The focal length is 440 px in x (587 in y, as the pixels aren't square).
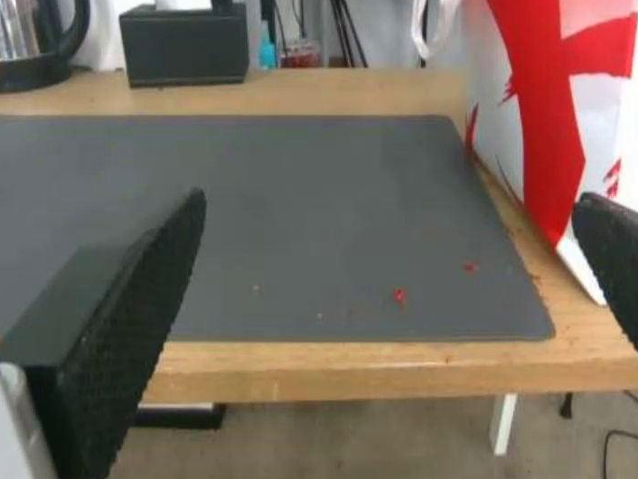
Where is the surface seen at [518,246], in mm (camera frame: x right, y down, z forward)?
(175, 5, 372)

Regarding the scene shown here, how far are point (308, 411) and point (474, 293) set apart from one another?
1061 mm

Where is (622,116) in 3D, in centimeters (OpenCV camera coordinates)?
(19.8, -6.0, 26.5)

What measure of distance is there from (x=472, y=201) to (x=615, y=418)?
1229 millimetres

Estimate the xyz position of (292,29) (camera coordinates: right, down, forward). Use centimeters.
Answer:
(-12.7, -77.5, 212.2)

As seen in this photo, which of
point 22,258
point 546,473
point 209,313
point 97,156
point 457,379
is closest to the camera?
point 457,379

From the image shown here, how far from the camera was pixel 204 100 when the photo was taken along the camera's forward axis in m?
0.73

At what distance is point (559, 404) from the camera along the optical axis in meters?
1.33

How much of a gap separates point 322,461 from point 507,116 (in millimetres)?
1001

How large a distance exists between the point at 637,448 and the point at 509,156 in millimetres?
1250

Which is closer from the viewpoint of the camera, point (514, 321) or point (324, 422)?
point (514, 321)

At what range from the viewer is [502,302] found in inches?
12.41

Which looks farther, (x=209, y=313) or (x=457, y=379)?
(x=209, y=313)

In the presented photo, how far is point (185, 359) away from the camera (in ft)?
0.96

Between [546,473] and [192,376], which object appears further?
[546,473]

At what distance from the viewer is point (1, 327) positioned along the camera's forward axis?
32.1 cm

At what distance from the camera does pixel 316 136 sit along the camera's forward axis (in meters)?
0.59

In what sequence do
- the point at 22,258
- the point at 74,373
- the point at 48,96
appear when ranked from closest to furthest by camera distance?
the point at 74,373 < the point at 22,258 < the point at 48,96

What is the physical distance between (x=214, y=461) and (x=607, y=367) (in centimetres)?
109.1

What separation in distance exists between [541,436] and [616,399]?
12.38 inches

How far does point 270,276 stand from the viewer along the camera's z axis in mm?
354

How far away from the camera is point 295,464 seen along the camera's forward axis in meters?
1.19

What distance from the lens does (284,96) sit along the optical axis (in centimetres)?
74.6
